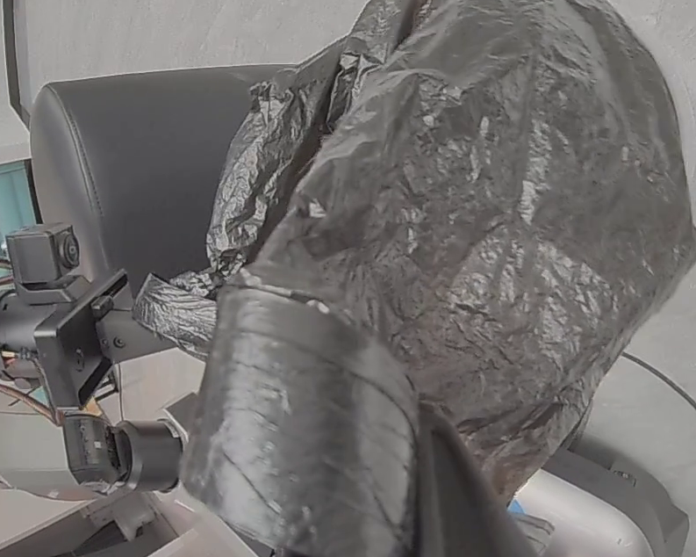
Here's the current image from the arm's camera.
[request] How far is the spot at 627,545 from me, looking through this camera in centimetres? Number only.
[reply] 39.7
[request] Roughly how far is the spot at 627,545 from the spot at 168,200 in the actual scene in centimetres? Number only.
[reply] 59.7
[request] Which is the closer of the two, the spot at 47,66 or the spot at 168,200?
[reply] spot at 168,200
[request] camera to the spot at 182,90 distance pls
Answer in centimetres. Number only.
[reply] 50.2
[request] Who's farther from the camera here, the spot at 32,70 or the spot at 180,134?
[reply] spot at 32,70
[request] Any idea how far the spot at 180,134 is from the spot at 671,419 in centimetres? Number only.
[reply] 72.0
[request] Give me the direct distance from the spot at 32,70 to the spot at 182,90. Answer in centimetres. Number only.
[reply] 300.1
